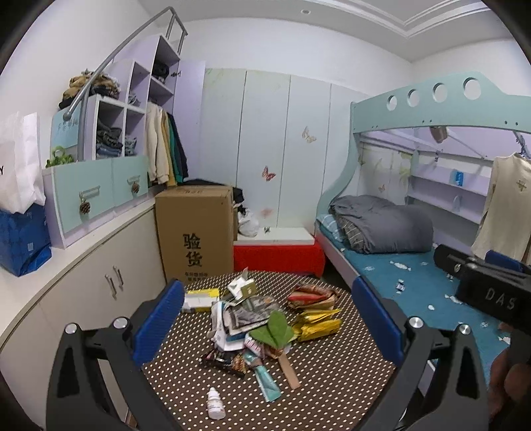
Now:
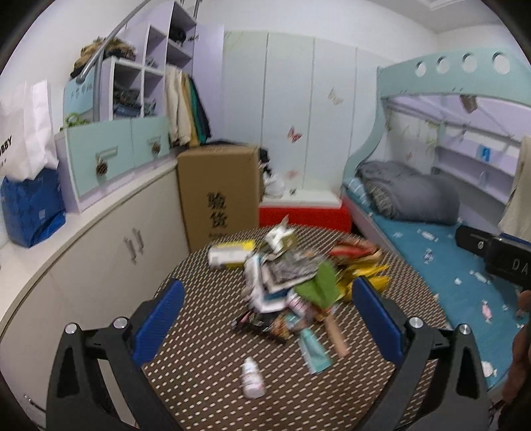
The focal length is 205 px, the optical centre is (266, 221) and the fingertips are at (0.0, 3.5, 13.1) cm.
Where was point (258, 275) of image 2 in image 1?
[220, 320]
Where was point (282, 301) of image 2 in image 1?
[241, 342]
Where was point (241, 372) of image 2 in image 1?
[207, 398]
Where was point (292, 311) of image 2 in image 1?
[250, 350]
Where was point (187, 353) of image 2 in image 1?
[162, 382]
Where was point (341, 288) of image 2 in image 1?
[295, 330]
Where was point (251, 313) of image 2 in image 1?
[215, 352]
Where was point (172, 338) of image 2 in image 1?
[150, 369]
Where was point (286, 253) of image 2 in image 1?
[246, 300]
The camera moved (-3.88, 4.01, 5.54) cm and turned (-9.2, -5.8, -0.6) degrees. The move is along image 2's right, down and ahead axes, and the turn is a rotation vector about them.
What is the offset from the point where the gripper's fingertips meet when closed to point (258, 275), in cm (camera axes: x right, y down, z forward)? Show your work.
Match in image 1: (220, 320)
Lens distortion: too large to triangulate
Estimated depth ≈ 34.0 cm
Right of the camera ≈ -1.5 cm
Down from the camera ≈ 9.2 cm
Offset = (right, down, depth) − fingertips = (-1.5, 9.2, 34.0) − (0.0, 3.5, 13.1) = (-1.5, 5.7, 20.9) cm
Would closing now pinch that exact spot? no
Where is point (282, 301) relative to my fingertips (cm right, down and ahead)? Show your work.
Match in image 1: (241, 342)
Lens distortion: too large to triangulate
Estimated depth ≈ 31.0 cm
Right of the camera ≈ 2.5 cm
Down from the camera ≈ 12.8 cm
Offset = (right, down, depth) − fingertips = (2.5, 12.8, 31.0) − (0.0, 3.5, 13.1) = (2.5, 9.3, 17.9) cm
Would closing now pinch that exact spot? no
